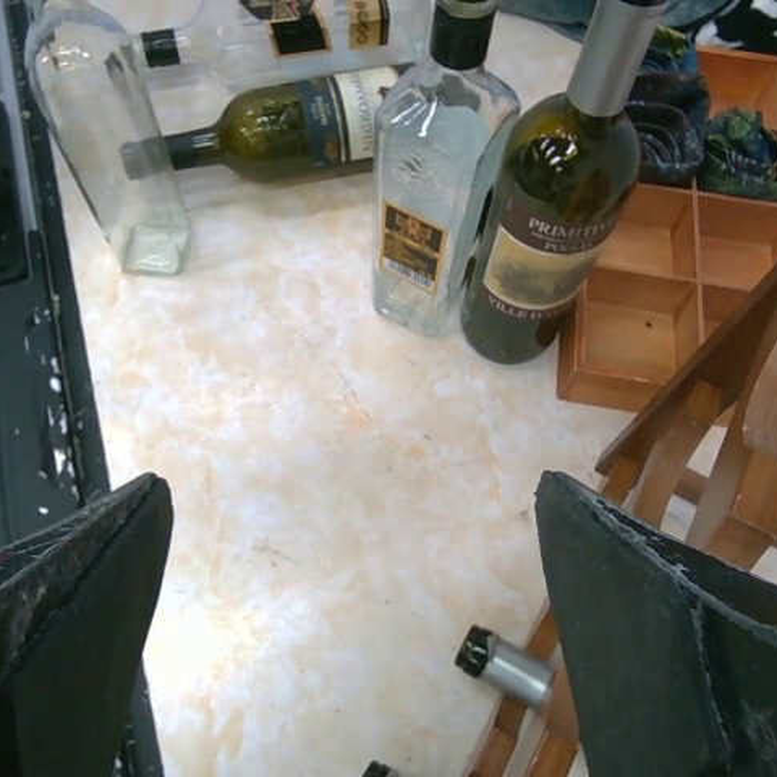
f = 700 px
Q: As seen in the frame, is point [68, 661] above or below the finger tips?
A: below
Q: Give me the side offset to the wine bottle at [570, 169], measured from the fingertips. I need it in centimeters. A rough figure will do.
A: right 10 centimeters
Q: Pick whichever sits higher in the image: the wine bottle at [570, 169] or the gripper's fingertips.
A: the wine bottle at [570, 169]
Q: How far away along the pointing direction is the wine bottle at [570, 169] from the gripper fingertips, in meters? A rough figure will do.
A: 0.23 meters
